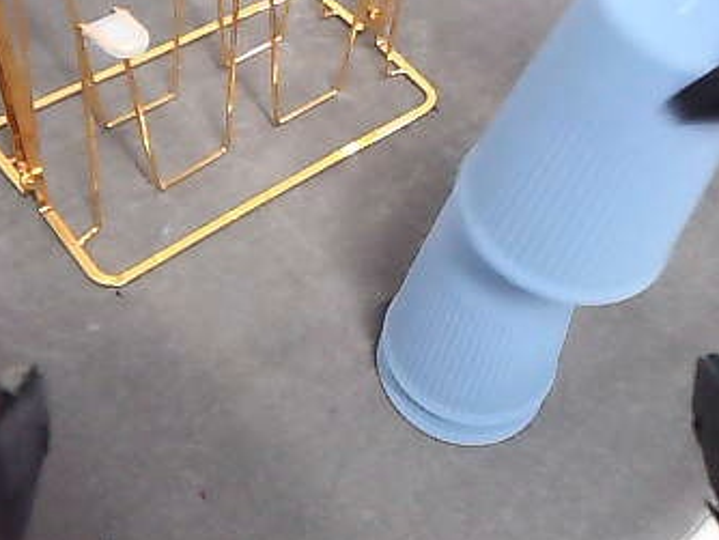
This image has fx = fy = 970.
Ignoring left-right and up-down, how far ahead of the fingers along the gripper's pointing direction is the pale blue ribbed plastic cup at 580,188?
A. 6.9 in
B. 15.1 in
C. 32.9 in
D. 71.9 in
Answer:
A.
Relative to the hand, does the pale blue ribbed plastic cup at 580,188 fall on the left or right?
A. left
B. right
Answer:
B.
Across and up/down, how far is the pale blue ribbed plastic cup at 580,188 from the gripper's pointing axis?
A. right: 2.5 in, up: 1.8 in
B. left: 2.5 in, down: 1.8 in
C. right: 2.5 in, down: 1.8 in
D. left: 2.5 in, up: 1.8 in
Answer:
C.
